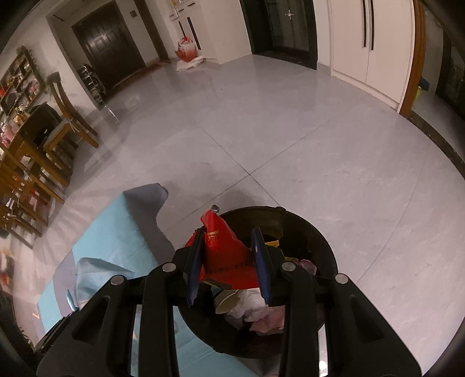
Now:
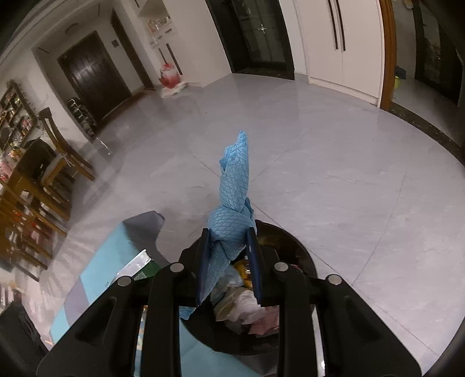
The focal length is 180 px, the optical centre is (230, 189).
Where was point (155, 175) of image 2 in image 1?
[161, 147]
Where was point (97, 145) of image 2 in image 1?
[104, 113]
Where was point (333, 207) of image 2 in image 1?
[343, 204]
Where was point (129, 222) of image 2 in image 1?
[130, 194]
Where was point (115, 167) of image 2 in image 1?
[120, 136]
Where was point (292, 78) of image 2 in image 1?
[314, 68]
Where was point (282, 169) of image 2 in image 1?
[296, 157]
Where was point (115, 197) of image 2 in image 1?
[118, 166]
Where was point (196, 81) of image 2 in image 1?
[214, 57]
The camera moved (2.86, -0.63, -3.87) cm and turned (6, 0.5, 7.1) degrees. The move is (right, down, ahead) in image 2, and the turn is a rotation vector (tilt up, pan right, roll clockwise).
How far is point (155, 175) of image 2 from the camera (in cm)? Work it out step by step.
In image 1: (161, 147)
Lens distortion: too large to triangulate
Estimated depth ≈ 108.3 cm
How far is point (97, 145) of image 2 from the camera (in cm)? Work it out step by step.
In image 1: (104, 113)
Lens distortion: too large to triangulate
Estimated depth ≈ 205.7 cm
